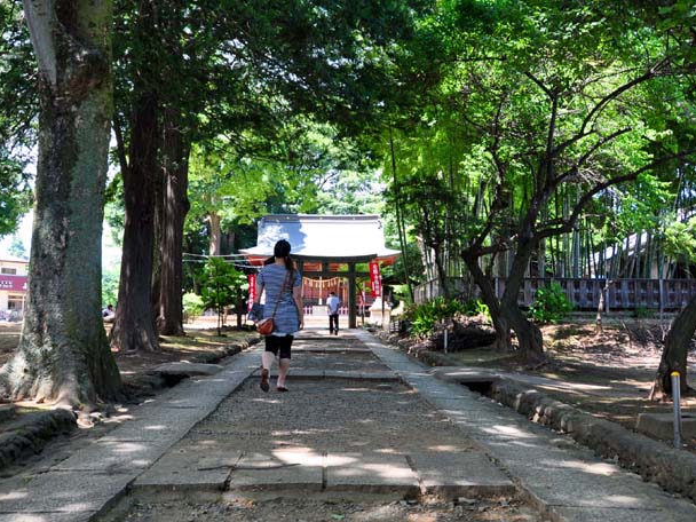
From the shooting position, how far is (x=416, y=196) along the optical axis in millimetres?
16099

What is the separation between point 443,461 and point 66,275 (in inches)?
157

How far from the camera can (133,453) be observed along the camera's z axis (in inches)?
179

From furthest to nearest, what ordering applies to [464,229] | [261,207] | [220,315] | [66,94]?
[261,207]
[220,315]
[464,229]
[66,94]

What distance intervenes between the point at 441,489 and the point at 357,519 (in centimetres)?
62

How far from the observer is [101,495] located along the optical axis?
352 cm

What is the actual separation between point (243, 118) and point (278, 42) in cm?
309

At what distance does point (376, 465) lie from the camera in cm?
425

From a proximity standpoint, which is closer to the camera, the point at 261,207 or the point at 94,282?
the point at 94,282

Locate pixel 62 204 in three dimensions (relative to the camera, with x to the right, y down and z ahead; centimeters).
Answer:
(-272, -54, 633)

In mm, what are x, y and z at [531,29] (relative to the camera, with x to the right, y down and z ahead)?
(2530, -3193, 9288)

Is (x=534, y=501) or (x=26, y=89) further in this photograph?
(x=26, y=89)

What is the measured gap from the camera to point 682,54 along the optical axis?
6.61 meters

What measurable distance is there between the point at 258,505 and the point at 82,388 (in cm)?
335

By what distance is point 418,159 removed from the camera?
16.8 m

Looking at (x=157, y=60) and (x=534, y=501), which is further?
(x=157, y=60)

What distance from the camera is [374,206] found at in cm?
3572

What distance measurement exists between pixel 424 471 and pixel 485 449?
94cm

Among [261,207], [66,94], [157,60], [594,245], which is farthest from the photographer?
[261,207]

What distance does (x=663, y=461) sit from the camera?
4067 millimetres

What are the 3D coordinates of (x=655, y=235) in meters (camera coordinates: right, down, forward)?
(8.48, -0.71, 18.68)

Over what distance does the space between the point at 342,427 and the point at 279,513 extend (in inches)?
94.2

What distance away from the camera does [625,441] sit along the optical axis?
15.3 feet
